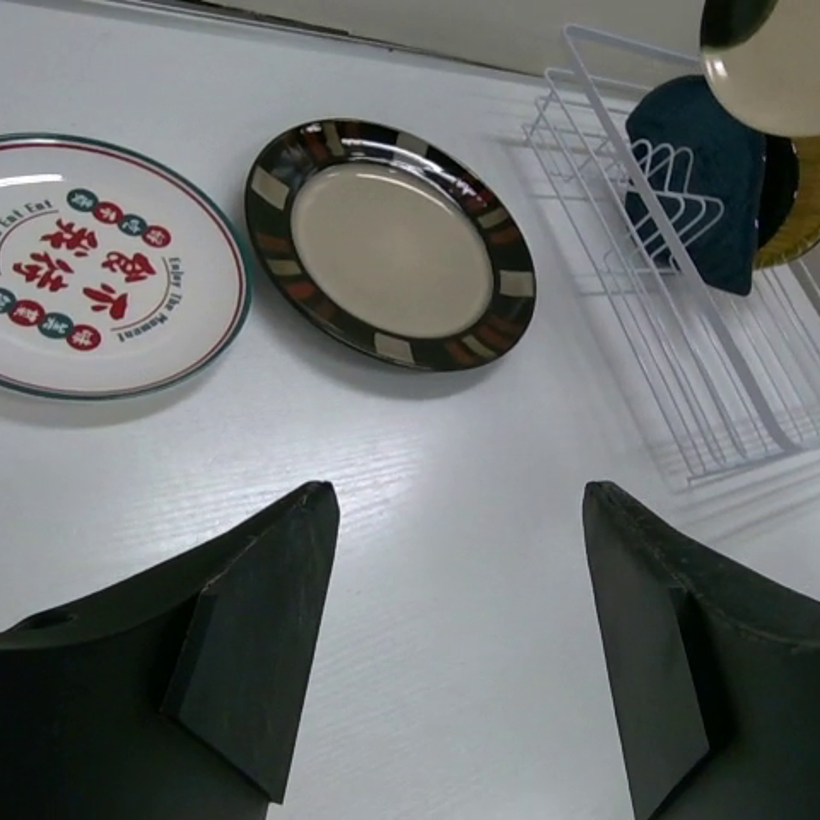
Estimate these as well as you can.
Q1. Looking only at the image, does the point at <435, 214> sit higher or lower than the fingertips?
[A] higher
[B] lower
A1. A

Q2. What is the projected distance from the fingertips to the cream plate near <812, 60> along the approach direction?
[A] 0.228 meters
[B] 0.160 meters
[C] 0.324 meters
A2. C

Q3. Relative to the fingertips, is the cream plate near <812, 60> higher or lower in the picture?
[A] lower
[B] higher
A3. B

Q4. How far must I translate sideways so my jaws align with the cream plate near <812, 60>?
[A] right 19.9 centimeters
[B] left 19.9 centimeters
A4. A

